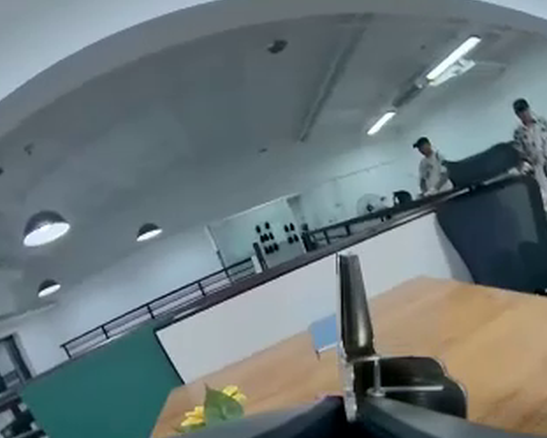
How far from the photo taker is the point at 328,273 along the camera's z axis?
0.875 m

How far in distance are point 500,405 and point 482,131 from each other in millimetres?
5301

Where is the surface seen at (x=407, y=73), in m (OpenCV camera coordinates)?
(2.202, -2.683, 4.103)

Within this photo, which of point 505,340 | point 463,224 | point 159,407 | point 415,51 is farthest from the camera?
point 415,51

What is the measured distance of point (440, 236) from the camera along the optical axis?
91.8 centimetres

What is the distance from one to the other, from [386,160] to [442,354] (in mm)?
5604

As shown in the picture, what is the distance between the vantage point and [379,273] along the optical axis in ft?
2.914

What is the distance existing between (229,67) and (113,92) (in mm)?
1335

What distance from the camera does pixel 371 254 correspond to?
89.5 centimetres

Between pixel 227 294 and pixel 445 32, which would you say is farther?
pixel 445 32

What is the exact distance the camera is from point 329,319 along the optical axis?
2.686 feet

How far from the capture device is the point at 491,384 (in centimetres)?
26.8

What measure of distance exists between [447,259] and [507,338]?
25.01 inches

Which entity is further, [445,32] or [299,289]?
[445,32]

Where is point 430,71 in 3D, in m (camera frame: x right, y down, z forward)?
(2.439, -2.589, 3.735)

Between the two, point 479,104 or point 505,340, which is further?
point 479,104

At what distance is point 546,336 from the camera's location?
28.0 centimetres

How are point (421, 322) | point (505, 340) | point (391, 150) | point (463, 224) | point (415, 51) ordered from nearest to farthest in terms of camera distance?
point (505, 340), point (421, 322), point (463, 224), point (415, 51), point (391, 150)

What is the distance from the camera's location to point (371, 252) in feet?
2.937

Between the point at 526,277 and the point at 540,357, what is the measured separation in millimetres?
749

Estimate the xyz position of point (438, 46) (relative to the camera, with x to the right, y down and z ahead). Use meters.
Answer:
(2.370, -2.820, 3.340)

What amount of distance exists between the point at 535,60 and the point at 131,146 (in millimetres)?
6432

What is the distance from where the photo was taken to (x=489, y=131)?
12.039 feet
